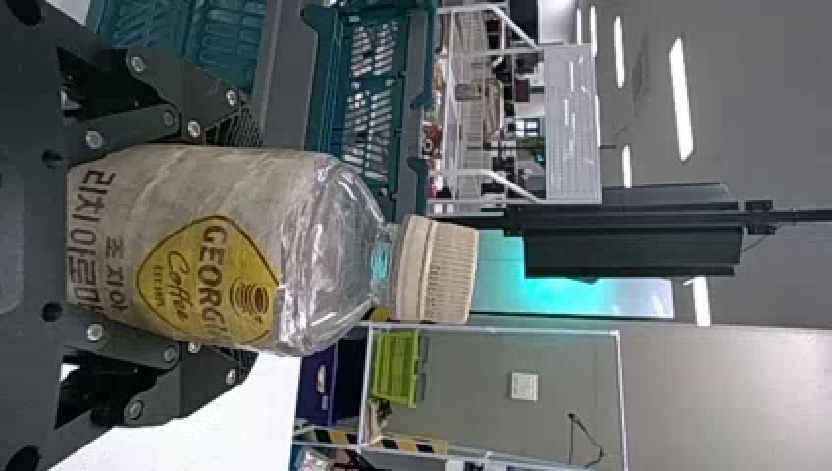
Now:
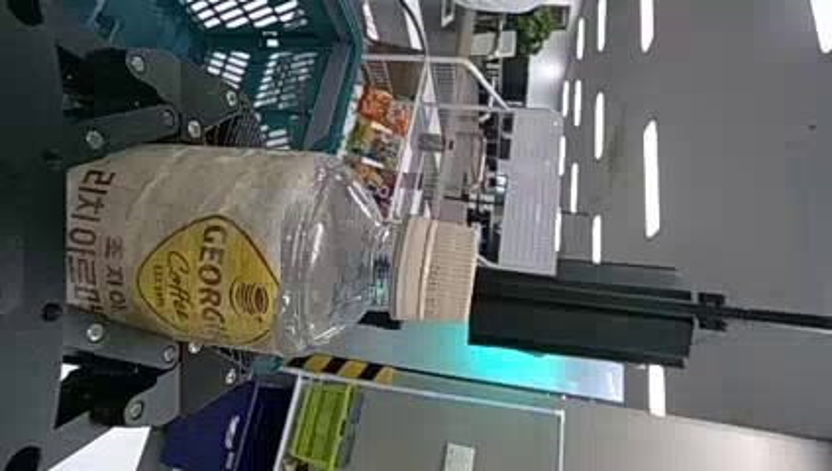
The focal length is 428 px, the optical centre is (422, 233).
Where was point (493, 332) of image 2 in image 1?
[548, 263]
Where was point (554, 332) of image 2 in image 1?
[605, 256]
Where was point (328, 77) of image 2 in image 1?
[413, 41]
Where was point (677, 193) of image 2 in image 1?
[710, 111]
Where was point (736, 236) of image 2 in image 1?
[776, 146]
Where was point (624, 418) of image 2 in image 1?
[671, 332]
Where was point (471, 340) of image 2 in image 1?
[527, 273]
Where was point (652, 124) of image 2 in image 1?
[678, 43]
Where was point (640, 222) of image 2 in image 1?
[673, 145]
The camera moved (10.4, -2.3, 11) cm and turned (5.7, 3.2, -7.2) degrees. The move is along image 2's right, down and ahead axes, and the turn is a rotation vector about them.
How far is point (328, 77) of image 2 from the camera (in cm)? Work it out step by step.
Same point in image 1: (413, 41)
Lens distortion: small
Without the rotation = (413, 41) rotated by (-5.7, -3.2, 7.2) degrees = (411, 89)
Parallax in x = 411 - 328 = 83 px
Pixels from centre = 411 - 422 = -11 px
Depth = (focal length * move right - pixels from centre * move ahead) / parallax = (428 * 10.4 - (-11) * 11) / 83 = (4451.2 - (-121)) / 83 = 4572.2 / 83 = 55.1 cm
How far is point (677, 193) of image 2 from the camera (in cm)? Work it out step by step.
Same point in image 1: (710, 111)
Lens distortion: small
Without the rotation = (710, 111) rotated by (-5.7, -3.2, 7.2) degrees = (681, 193)
Parallax in x = 681 - 677 = 4 px, too small to triangulate
Depth ~ 373.7 cm
